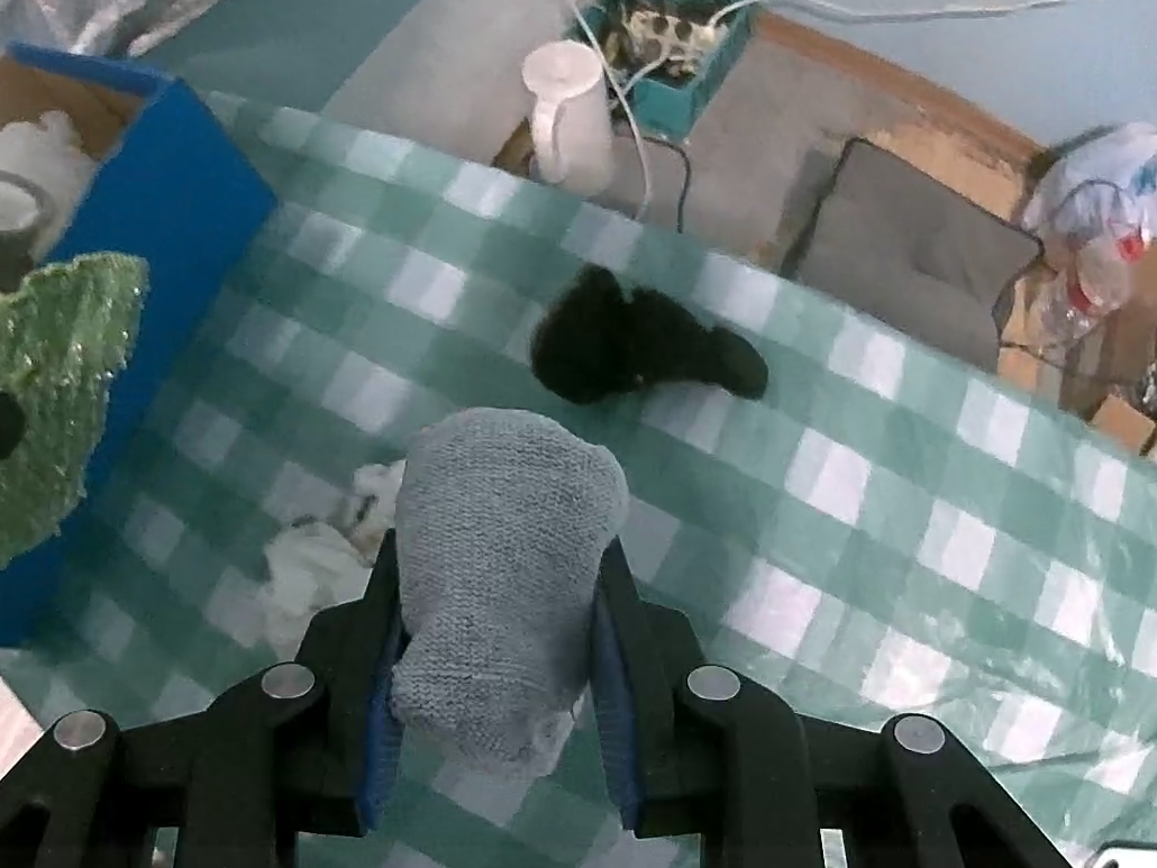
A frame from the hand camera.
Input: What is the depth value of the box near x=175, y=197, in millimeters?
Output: Along the camera's viewing axis, the box near x=175, y=197 is 302 mm out.
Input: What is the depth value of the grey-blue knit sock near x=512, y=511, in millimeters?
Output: Along the camera's viewing axis, the grey-blue knit sock near x=512, y=511 is 93 mm out.
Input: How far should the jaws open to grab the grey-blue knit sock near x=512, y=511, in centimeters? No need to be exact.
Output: The span of the grey-blue knit sock near x=512, y=511 from edge to edge is 3 cm.
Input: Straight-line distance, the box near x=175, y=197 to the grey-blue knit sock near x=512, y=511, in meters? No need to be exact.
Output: distance from the box near x=175, y=197 to the grey-blue knit sock near x=512, y=511 is roughly 0.28 m
